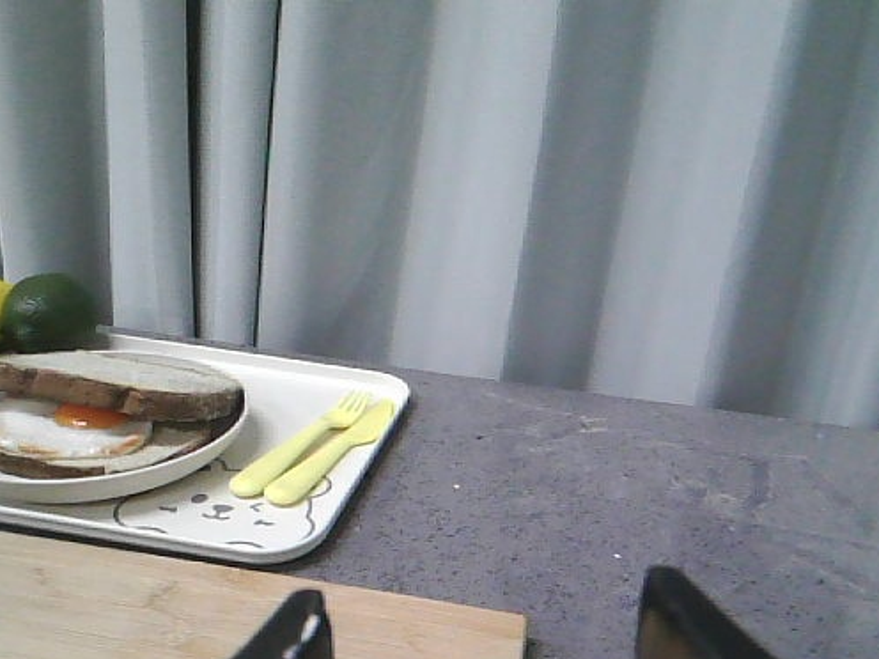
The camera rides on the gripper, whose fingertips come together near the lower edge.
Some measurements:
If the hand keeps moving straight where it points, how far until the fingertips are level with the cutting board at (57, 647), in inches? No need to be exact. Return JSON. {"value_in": 9}
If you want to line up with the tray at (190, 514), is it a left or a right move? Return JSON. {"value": "left"}
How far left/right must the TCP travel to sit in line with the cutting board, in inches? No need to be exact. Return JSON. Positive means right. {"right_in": -7}
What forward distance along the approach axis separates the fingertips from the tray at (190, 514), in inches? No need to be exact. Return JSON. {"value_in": 14}
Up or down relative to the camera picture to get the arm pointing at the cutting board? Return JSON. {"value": "down"}
